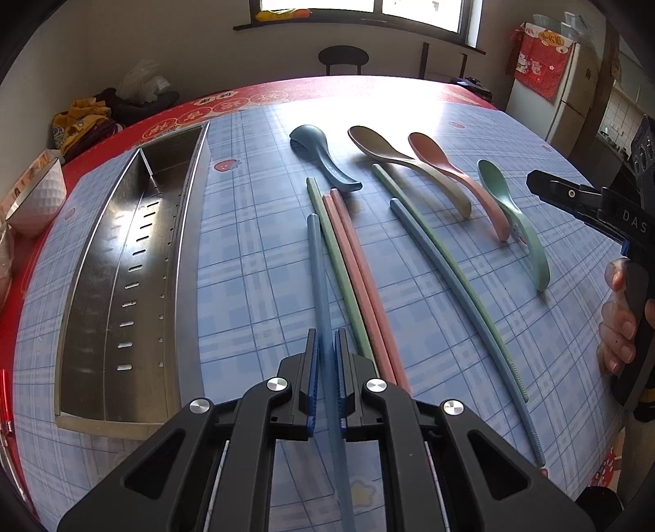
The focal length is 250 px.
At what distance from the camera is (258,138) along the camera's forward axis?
0.265 meters

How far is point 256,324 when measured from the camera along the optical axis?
0.136 m

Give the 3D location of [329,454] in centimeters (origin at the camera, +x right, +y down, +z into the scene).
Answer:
(0.2, 8.6, 9.7)

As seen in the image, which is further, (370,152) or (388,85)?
(388,85)

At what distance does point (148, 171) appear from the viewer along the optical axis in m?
0.225

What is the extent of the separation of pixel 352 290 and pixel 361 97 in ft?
1.283

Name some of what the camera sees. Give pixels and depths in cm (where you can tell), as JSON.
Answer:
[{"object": "stool", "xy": [343, 57], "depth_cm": 88.5}, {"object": "blue chopstick", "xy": [317, 266], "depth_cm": 15.5}, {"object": "white bowl", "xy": [37, 197]}, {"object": "green chopstick", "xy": [336, 254], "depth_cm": 15.8}]

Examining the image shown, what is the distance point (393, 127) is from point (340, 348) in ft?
0.988

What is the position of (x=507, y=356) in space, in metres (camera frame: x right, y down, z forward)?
(0.108, 0.050, 0.115)

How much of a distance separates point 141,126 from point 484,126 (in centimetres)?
69.2

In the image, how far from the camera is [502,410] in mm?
101

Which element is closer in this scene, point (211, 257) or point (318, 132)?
point (211, 257)

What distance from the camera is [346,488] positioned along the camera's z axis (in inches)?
3.39

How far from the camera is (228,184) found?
21.1 cm

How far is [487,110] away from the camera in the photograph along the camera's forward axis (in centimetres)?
41.6

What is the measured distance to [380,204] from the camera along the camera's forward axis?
192 mm

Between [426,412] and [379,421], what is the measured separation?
0.66 inches

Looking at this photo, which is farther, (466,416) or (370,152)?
(370,152)
